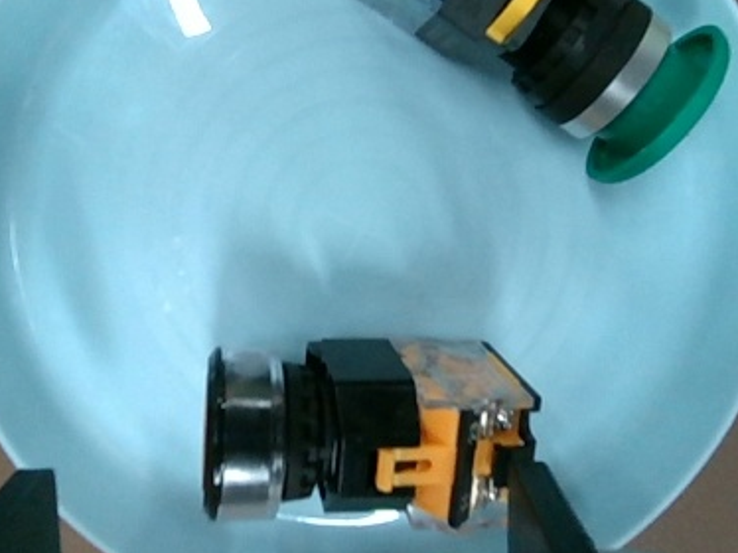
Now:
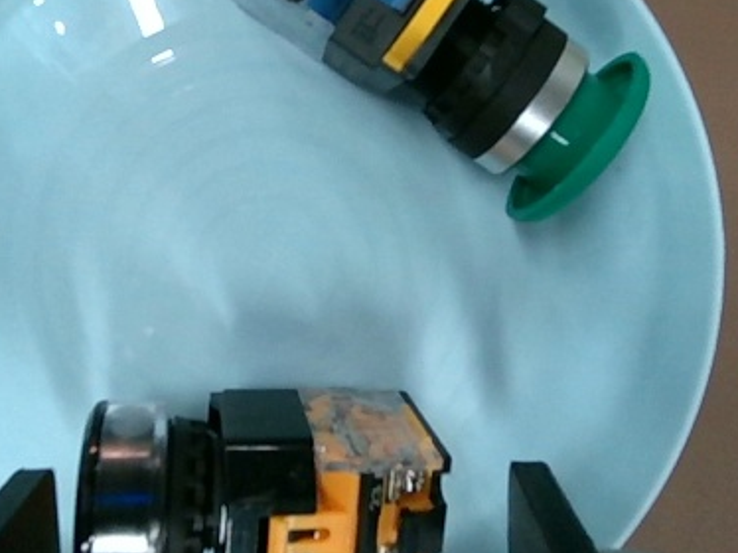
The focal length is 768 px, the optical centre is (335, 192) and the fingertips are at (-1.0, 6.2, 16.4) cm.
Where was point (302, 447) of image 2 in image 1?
[405, 388]
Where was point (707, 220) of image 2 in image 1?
out of view
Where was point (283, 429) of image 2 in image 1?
[384, 372]
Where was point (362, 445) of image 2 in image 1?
[457, 386]
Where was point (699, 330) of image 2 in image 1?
out of view
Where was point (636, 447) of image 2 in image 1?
[697, 400]
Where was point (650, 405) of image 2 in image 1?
[712, 364]
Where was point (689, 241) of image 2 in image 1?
out of view
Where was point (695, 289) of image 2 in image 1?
out of view
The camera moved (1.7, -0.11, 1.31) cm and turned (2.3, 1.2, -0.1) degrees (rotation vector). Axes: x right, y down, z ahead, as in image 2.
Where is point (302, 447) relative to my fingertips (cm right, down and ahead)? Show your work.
In image 1: (405, 388)
Lens distortion: small
Without the rotation = (405, 388) rotated by (-2.3, -1.2, 0.1) degrees = (389, 421)
Disparity in x = 389 - 302 = 87 px
Pixels from centre = 389 - 335 = 54 px
Depth = (focal length * move right - pixels from centre * move ahead) / disparity = (768 * 1.7 - 54 * 1.31) / 87 = (1305.6 - 70.74) / 87 = 1234.86 / 87 = 14.2 cm
Right of the camera = (x - centre x) * depth / focal length = (302 - 335) * 14.2 / 768 = -0.6 cm
Down from the camera = (y - centre y) * depth / focal length = (447 - 192) * 14.2 / 768 = 4.7 cm
From the fingertips = (right, down, depth) - fingertips = (-0.6, 4.7, 14.2) - (-1.0, 6.2, 16.4) = (0.4, -1.5, -2.2) cm
Between the fingers? maybe
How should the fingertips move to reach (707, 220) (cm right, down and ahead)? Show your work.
In image 1: out of view, so can't triangulate
Depth by eye ≈ 15.1 cm
Right of the camera = (x - centre x) * depth / focal length = (707 - 335) * 15.1 / 768 = 7.3 cm
Down from the camera = (y - centre y) * depth / focal length = (220 - 192) * 15.1 / 768 = 0.6 cm
From the fingertips = (right, down, depth) - fingertips = (7.3, 0.6, 15.1) - (-1.0, 6.2, 16.4) = (8.3, -5.6, -1.3) cm
Between the fingers? no
